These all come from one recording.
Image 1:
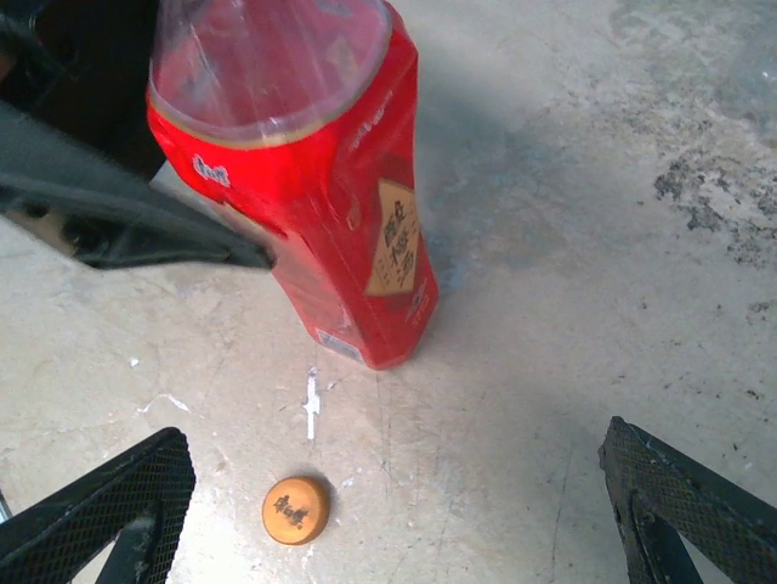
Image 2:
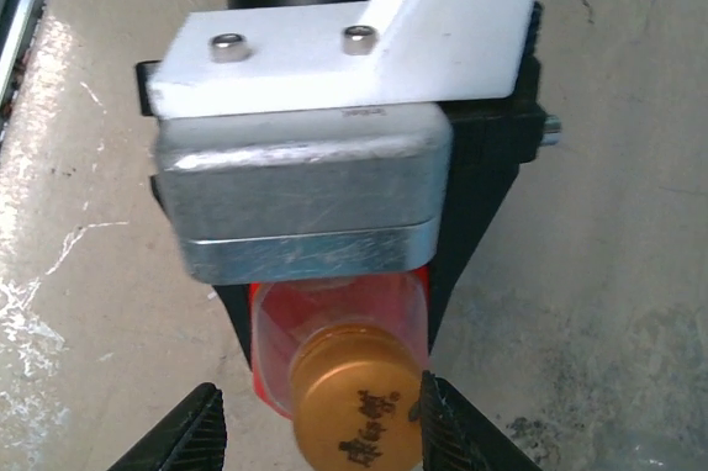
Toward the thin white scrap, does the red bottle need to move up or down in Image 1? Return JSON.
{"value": "down"}

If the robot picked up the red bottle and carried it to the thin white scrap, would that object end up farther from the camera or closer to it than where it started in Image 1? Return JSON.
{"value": "farther"}

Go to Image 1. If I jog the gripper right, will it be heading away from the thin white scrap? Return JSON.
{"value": true}

